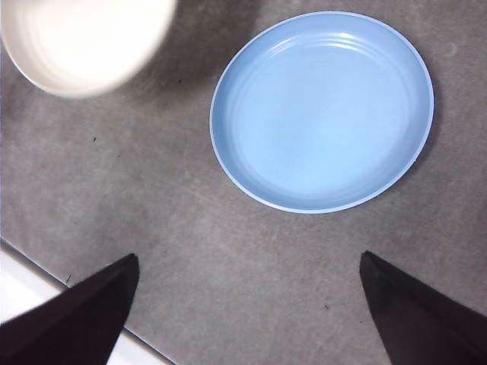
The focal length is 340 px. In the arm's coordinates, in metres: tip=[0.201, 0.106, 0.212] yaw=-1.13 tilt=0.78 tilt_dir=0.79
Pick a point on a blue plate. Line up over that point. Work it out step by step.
Blue plate: pixel (323, 111)
Where the gripper would land: (321, 289)
Error right in the picture ~ 0.014 m
Error up in the picture ~ 0.166 m
Picture right, in the arm's axes = (cos(yaw), sin(yaw)) = (cos(-1.13), sin(-1.13)) = (0.427, -0.904)
Picture up, in the arm's axes = (-sin(yaw), cos(yaw)) = (0.904, 0.427)
Move = error right * picture right + error up * picture up = 0.014 * (0.427, -0.904) + 0.166 * (0.904, 0.427) = (0.156, 0.058) m
New position = tip + move = (0.201, 0.106) + (0.156, 0.058) = (0.357, 0.164) m
Length of the move = sqrt(0.156**2 + 0.058**2) = 0.166 m
Lined up before moving (within 0.02 m)? 0.166 >= 0.02, so no
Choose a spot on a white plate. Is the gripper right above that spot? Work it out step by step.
White plate: pixel (84, 42)
Where the gripper would land: (321, 289)
Error right in the picture ~ -0.213 m
Error up in the picture ~ 0.241 m
Picture right, in the arm's axes = (cos(yaw), sin(yaw)) = (cos(-1.13), sin(-1.13)) = (0.427, -0.904)
Picture up, in the arm's axes = (-sin(yaw), cos(yaw)) = (0.904, 0.427)
Move = error right * picture right + error up * picture up = -0.213 * (0.427, -0.904) + 0.241 * (0.904, 0.427) = (0.127, 0.295) m
New position = tip + move = (0.201, 0.106) + (0.127, 0.295) = (0.328, 0.401) m
Length of the move = sqrt(0.127**2 + 0.295**2) = 0.321 m
Lined up (within 0.02 m)? 0.321 >= 0.02, so no
